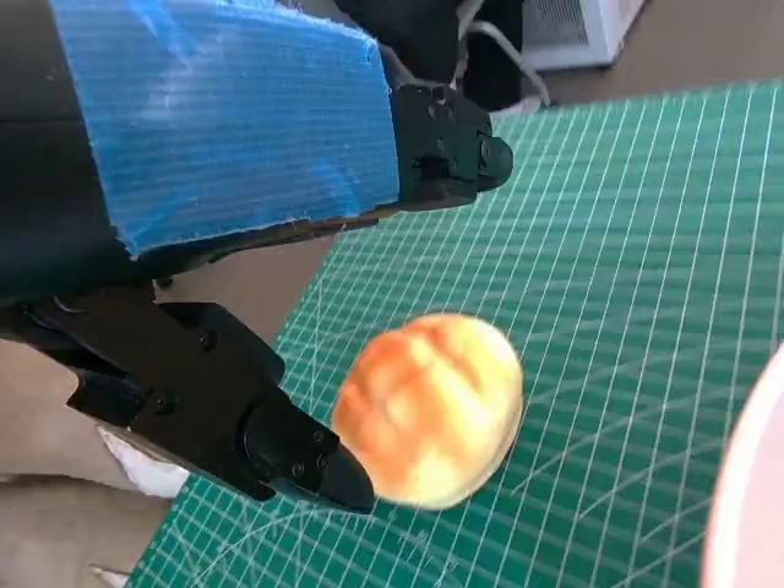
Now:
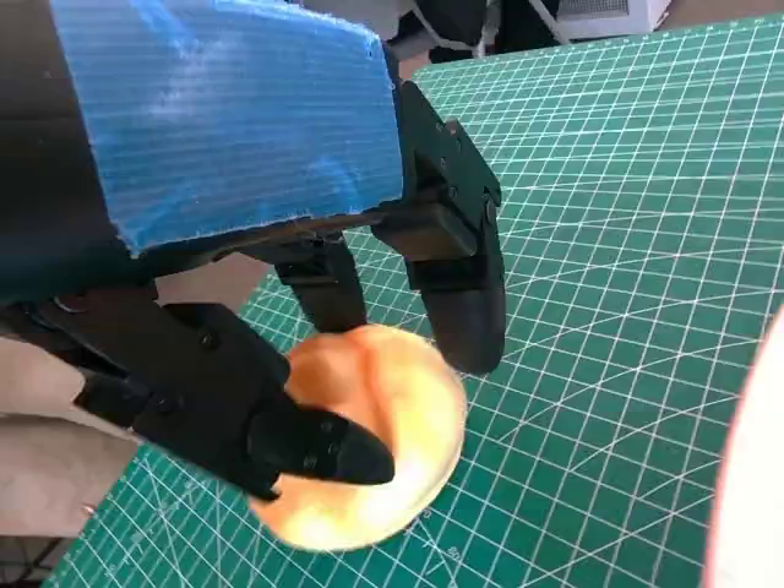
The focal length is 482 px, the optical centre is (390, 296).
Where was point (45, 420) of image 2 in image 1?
[47, 481]
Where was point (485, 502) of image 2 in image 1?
[507, 549]
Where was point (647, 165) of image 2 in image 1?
[622, 228]
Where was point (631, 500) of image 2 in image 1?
[635, 539]
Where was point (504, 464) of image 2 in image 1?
[520, 512]
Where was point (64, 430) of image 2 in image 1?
[67, 491]
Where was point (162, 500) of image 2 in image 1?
[198, 564]
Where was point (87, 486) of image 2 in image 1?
[91, 545]
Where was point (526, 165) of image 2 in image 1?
[514, 227]
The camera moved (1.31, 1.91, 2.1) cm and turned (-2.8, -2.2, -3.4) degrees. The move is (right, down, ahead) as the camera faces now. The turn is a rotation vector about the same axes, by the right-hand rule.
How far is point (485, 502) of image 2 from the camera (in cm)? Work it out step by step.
In image 1: (507, 549)
Lens distortion: small
With the camera's turn undone = (507, 549) rotated by (2.8, 2.2, 3.4) degrees = (509, 529)
Parallax in y = 529 − 502 = 27 px
Pixels from centre = 529 − 296 = 233 px
Depth = (focal length × move down − pixels from centre × move ahead) / parallax = (482 × 1.91 − 233 × 2.1) / 27 = (920.62 − 489.3) / 27 = 431.32 / 27 = 16.0 cm
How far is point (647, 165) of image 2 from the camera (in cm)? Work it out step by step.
In image 1: (622, 228)
Lens distortion: small
With the camera's turn undone = (622, 228) rotated by (2.8, 2.2, 3.4) degrees = (652, 217)
Parallax in y = 217 − 165 = 52 px
Pixels from centre = 217 − 296 = -79 px
Depth = (focal length × move down − pixels from centre × move ahead) / parallax = (482 × 1.91 − (-79) × 2.1) / 52 = (920.62 − (-165.9)) / 52 = 1086.52 / 52 = 20.9 cm
